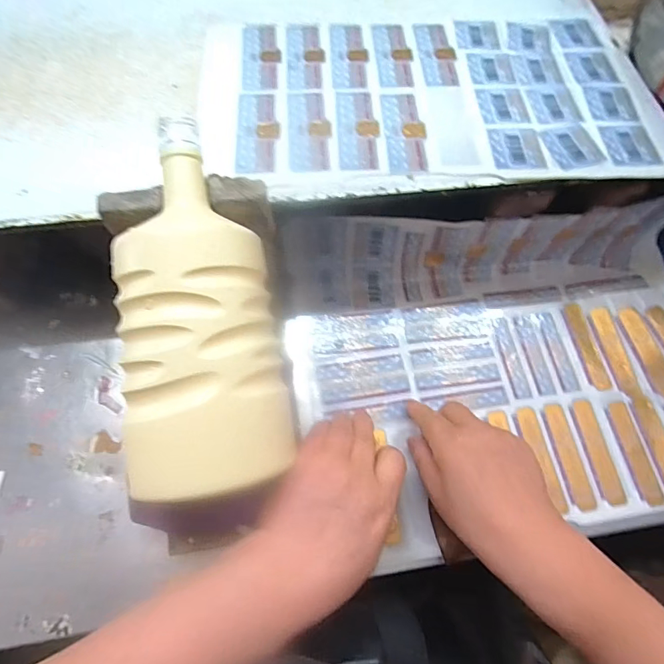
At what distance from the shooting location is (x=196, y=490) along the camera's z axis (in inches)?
11.25

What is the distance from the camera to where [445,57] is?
1.375 ft

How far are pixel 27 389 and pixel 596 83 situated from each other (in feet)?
1.973

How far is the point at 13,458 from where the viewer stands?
14.97 inches

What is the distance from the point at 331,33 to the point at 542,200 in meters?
0.264

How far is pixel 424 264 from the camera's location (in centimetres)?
45.6

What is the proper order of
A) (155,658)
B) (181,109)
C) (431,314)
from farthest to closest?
(431,314) > (181,109) > (155,658)

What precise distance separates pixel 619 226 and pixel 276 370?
0.370m

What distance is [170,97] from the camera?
0.392 m

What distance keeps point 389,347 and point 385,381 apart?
0.035 metres

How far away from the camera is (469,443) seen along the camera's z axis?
1.031ft

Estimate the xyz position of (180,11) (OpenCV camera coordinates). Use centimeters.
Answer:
(-15.6, -32.9, 44.6)

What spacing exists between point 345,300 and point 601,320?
26.5cm

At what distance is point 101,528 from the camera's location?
0.361 meters

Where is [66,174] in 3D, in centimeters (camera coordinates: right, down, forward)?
(-21.8, -13.0, 35.7)

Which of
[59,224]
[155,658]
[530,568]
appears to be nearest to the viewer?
[155,658]

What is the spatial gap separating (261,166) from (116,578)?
13.86 inches

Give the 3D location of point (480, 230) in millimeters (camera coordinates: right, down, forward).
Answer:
(139, -95, 408)

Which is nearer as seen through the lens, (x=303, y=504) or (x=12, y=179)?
(x=303, y=504)

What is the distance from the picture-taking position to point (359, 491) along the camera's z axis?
30.4cm

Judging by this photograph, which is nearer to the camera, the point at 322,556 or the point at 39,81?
the point at 322,556

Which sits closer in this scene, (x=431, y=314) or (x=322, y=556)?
(x=322, y=556)

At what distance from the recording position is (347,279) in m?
0.446
